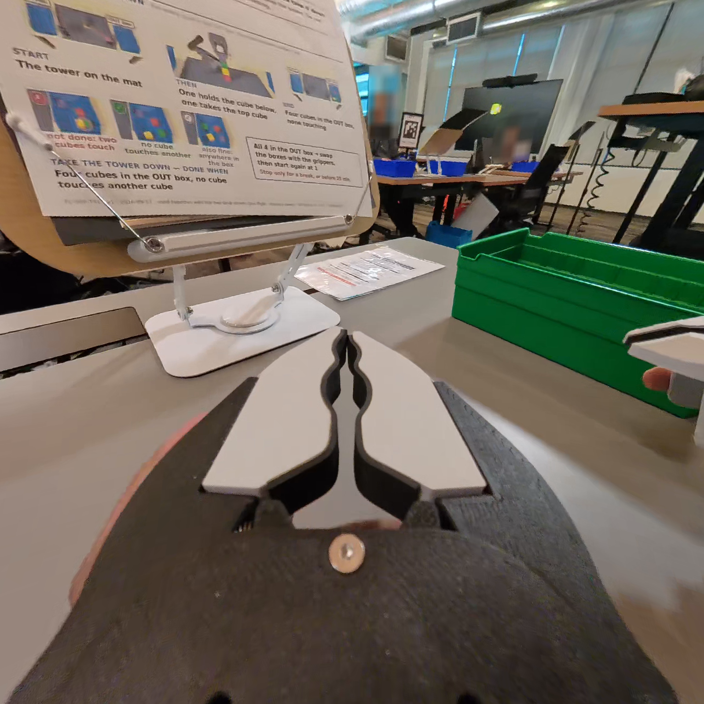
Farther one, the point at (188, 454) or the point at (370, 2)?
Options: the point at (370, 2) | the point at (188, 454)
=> the point at (370, 2)
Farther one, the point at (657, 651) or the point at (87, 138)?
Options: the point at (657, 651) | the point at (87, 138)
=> the point at (87, 138)
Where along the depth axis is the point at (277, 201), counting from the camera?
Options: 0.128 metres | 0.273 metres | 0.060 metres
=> 0.273 metres
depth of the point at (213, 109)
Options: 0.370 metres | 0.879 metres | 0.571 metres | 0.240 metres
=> 0.240 metres
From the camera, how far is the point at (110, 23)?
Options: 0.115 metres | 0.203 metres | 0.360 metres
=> 0.203 metres
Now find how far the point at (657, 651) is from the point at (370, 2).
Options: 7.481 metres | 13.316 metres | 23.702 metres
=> 7.481 metres
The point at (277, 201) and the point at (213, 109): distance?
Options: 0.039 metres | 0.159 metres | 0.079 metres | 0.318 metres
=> 0.079 metres
